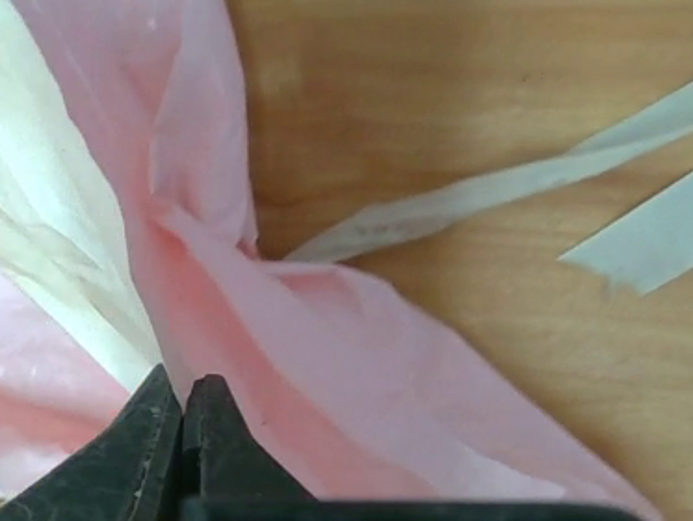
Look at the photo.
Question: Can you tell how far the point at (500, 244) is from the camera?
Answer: 11.2 in.

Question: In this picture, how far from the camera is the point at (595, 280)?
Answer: 11.1 in.

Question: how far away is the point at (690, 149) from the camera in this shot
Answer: 10.9 in.

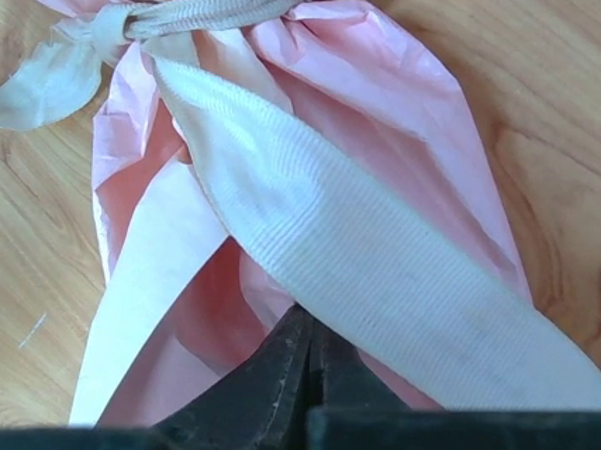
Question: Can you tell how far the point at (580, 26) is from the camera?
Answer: 5.0 in.

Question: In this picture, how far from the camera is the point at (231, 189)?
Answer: 4.3 in.

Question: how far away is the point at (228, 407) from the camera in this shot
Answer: 3.3 in.

